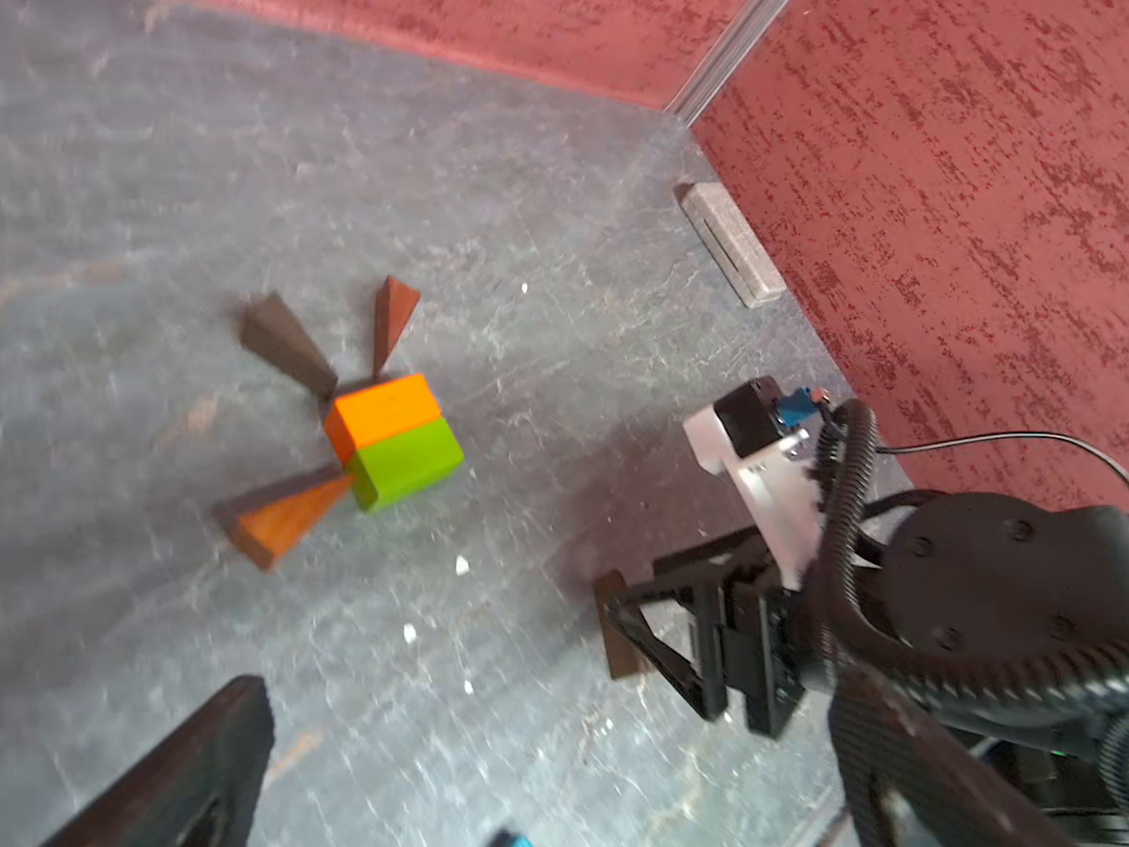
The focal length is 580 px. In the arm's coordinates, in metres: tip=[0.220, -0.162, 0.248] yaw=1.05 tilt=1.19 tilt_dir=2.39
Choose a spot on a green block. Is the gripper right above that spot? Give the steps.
Green block: pixel (407, 460)
Going straight down, the gripper lands at: (284, 797)
Gap right in the image ≈ 0.022 m
Gap up in the image ≈ 0.152 m
Image right, in the arm's axes = (cos(yaw), sin(yaw)) = (cos(1.05), sin(1.05)) = (0.498, 0.867)
Image up, in the arm's axes = (-sin(yaw), cos(yaw)) = (-0.867, 0.498)
Move = gap right × image right + gap up × image up = 0.022 × (0.498, 0.867) + 0.152 × (-0.867, 0.498) = (-0.121, 0.095) m
Goal = tip + move = (0.220, -0.162) + (-0.121, 0.095) = (0.099, -0.067) m
Length of the move = √((-0.121)² + 0.095²) = 0.154 m
Lined up (within 0.02 m)? 0.154 ≥ 0.02, so no
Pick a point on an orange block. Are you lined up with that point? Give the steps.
Orange block: pixel (384, 411)
Going straight down, the gripper lands at: (284, 797)
Gap right in the image ≈ 0.003 m
Gap up in the image ≈ 0.178 m
Image right, in the arm's axes = (cos(yaw), sin(yaw)) = (cos(1.05), sin(1.05)) = (0.498, 0.867)
Image up, in the arm's axes = (-sin(yaw), cos(yaw)) = (-0.867, 0.498)
Move = gap right × image right + gap up × image up = 0.003 × (0.498, 0.867) + 0.178 × (-0.867, 0.498) = (-0.153, 0.091) m
Goal = tip + move = (0.220, -0.162) + (-0.153, 0.091) = (0.067, -0.071) m
Length of the move = √((-0.153)² + 0.091²) = 0.178 m
Lined up (within 0.02 m)? 0.178 ≥ 0.02, so no
